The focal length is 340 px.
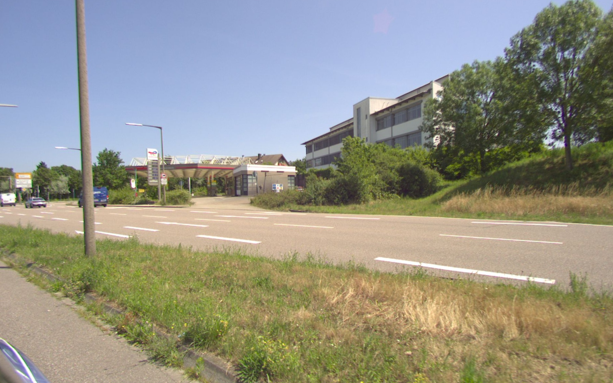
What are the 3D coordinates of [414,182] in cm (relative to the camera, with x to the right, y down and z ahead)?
(1000, -78, 3225)

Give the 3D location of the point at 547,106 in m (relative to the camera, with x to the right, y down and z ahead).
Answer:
(13.90, -4.76, 20.25)

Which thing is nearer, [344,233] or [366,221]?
[344,233]

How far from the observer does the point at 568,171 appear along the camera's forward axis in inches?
829

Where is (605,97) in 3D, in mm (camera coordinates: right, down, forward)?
(14738, -4504, 17430)

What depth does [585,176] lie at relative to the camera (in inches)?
795

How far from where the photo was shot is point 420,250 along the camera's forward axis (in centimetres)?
813

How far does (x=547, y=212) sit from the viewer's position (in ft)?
46.5

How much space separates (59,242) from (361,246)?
9060 millimetres

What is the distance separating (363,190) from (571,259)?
19.3 meters

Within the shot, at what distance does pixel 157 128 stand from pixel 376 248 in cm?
3525

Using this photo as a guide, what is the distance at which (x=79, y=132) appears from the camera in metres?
7.22

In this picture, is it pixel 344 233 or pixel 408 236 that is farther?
pixel 344 233

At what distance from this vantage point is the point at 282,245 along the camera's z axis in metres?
9.52

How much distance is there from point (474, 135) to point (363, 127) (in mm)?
34976

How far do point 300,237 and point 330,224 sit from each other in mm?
3915

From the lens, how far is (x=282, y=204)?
26175 mm

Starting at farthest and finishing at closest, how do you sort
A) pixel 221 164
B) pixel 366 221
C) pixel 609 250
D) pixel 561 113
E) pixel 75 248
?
pixel 221 164 → pixel 561 113 → pixel 366 221 → pixel 75 248 → pixel 609 250

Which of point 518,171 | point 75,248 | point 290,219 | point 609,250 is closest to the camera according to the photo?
point 609,250

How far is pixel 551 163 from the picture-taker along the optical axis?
23.2m

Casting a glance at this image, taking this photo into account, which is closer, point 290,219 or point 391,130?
point 290,219

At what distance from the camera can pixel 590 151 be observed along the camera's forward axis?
75.3 feet

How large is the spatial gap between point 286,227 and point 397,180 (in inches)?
691
